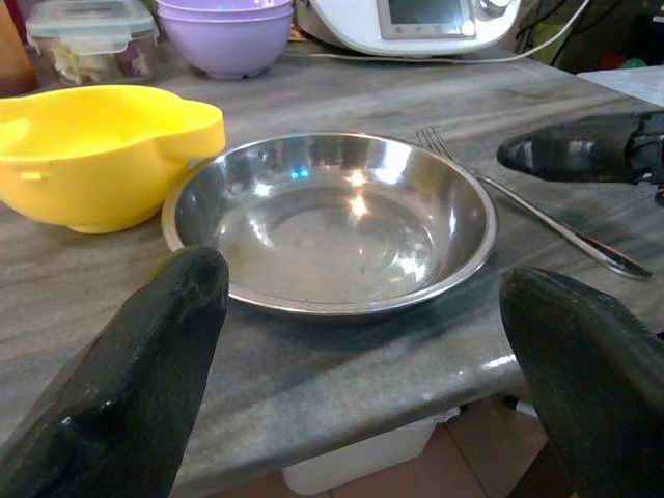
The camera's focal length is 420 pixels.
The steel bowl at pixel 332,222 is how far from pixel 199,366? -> ~0.164 metres
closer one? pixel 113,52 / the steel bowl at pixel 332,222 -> the steel bowl at pixel 332,222
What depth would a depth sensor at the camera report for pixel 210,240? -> ~0.210 metres
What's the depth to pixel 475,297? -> ~0.199 metres
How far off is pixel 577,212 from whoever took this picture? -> ~0.261 metres
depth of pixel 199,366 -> ~0.083 metres
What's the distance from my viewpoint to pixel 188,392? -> ~0.077 metres
